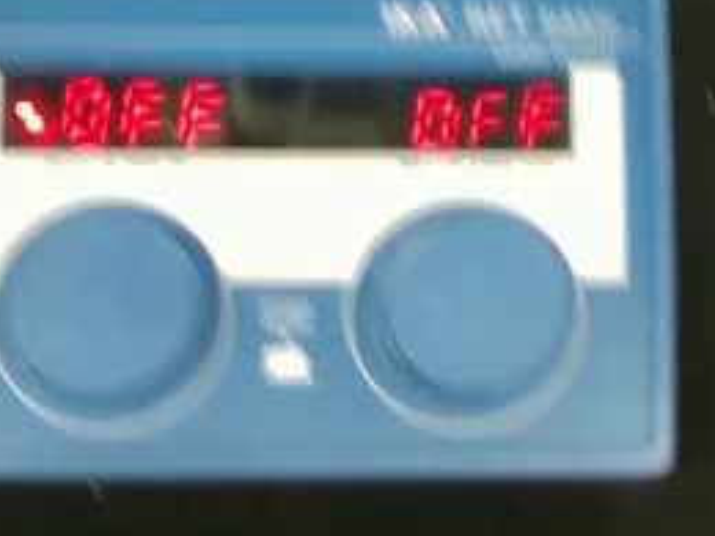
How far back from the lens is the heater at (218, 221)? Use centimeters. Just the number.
30.2
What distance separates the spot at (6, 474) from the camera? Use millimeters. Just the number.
286
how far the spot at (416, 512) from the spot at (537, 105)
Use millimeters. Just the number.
79
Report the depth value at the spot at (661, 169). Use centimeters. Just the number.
31.3
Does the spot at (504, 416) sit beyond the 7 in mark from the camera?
yes
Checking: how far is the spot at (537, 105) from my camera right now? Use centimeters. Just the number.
31.4
